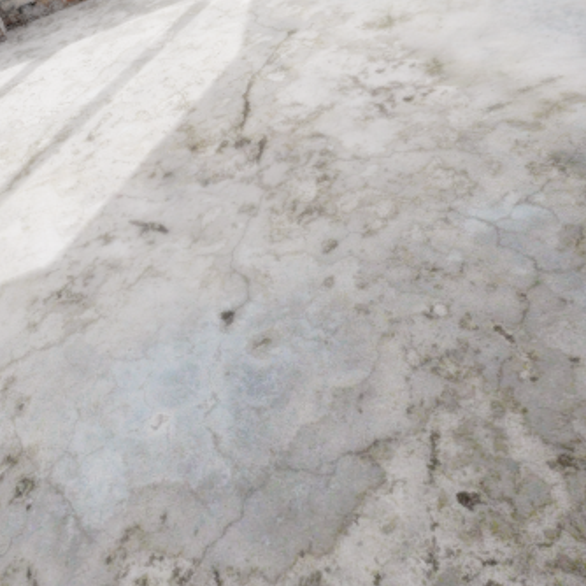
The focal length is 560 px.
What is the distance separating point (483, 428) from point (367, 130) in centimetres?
131

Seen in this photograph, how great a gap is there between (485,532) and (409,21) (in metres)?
2.42

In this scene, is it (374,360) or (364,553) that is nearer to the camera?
(364,553)

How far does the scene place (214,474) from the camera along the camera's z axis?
5.23 feet

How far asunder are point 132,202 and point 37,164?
751 millimetres

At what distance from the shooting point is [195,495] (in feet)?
5.15

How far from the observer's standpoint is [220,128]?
2589mm

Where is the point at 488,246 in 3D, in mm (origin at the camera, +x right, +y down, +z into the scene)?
(610, -166, 1917)

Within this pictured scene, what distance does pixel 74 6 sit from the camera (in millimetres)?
4027

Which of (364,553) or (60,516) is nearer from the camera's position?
(364,553)

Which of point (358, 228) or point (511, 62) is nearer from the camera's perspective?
point (358, 228)

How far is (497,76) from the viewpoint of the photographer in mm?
2457

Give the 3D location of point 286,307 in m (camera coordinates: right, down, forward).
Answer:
(-0.03, 0.04, 1.89)

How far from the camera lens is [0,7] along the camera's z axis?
12.6 feet

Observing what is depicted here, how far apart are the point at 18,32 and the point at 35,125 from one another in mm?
1614

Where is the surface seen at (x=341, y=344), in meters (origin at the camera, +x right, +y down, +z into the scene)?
(0.13, 0.14, 1.78)

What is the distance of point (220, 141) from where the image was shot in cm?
253

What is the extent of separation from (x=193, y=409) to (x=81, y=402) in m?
0.39

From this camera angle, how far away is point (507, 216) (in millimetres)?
1979

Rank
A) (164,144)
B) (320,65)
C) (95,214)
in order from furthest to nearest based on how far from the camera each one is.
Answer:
(320,65)
(164,144)
(95,214)

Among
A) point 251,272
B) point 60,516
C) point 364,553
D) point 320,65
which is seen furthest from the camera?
point 320,65

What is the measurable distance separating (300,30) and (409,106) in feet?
3.32

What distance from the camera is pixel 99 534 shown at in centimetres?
154
